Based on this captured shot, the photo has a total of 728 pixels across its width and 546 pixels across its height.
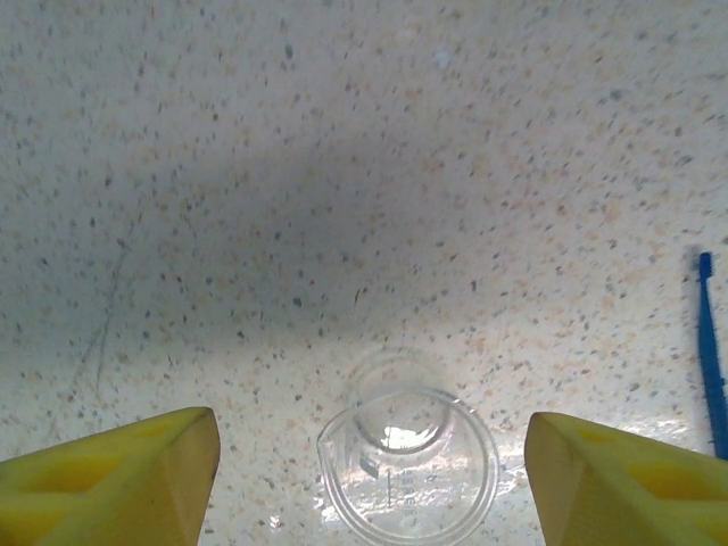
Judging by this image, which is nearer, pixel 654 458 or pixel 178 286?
pixel 654 458

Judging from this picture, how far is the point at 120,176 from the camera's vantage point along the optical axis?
18.8 cm

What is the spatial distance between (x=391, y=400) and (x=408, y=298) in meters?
0.043

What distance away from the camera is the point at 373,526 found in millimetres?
183

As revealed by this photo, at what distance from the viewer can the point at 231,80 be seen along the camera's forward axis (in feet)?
0.611

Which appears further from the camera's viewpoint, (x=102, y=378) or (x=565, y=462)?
(x=102, y=378)

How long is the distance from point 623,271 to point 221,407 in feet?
0.577

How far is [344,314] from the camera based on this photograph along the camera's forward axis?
7.24 inches

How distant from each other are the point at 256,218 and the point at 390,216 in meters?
0.056

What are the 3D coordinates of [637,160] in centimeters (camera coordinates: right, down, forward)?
(11.2, -4.5, 17.9)

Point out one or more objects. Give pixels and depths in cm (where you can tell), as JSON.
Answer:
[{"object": "beaker", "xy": [407, 466]}, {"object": "tweezers", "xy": [711, 353], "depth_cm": 17.6}, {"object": "table", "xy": [341, 171], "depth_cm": 18.4}]

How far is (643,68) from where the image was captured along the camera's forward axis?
0.179 meters

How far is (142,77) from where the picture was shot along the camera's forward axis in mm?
188

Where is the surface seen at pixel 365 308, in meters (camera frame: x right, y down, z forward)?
(0.001, 0.015, 0.184)

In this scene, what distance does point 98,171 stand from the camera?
189 mm

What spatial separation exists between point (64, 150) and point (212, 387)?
0.120 m

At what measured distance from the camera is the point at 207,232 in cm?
18.7

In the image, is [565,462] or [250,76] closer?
[565,462]
